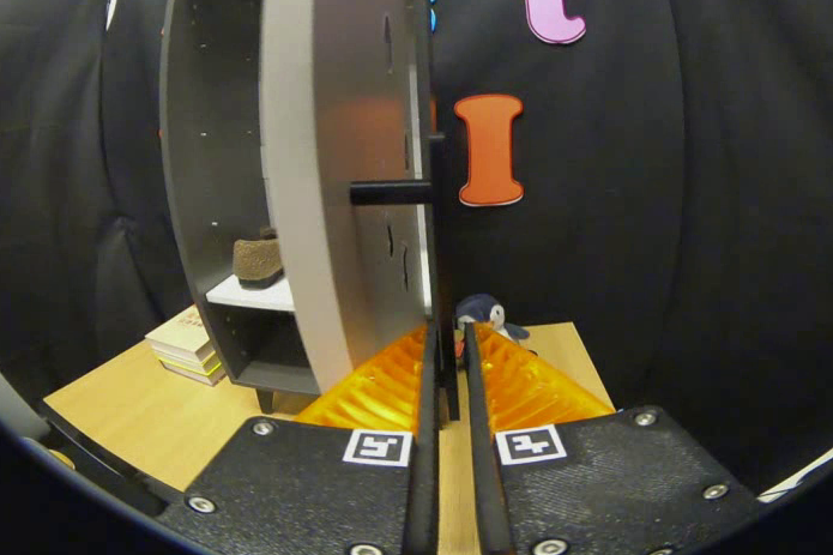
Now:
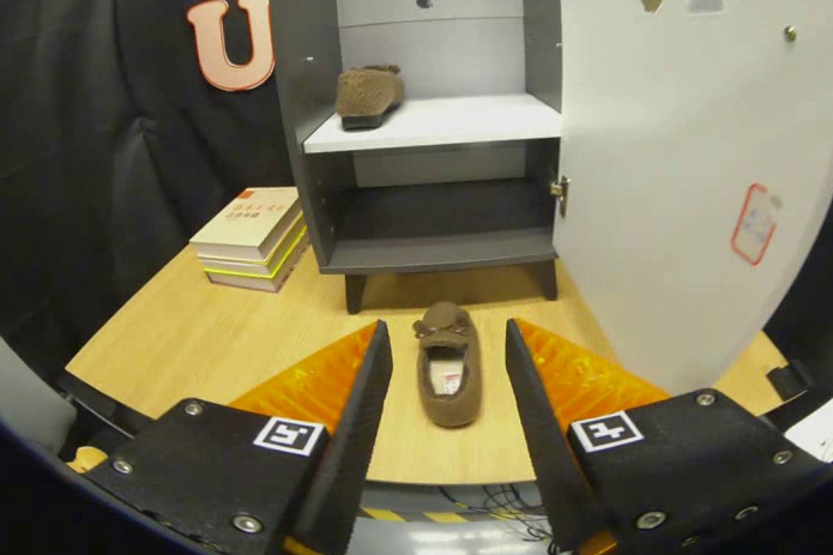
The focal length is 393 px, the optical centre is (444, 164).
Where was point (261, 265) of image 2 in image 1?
[199, 365]
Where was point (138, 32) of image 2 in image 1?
[122, 142]
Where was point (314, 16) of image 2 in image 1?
[223, 175]
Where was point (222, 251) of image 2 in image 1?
[168, 348]
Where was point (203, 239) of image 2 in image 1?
[155, 336]
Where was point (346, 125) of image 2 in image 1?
[242, 283]
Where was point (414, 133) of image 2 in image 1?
[285, 293]
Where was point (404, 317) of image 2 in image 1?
hidden
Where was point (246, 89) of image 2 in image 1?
hidden
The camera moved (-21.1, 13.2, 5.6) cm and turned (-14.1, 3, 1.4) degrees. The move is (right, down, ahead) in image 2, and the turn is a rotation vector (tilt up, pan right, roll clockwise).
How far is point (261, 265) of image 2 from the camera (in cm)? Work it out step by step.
Match in image 1: (199, 365)
Lens distortion: too large to triangulate
Depth ≈ 57.9 cm
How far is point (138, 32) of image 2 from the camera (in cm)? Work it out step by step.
Match in image 1: (122, 142)
Lens distortion: too large to triangulate
Depth ≈ 71.6 cm
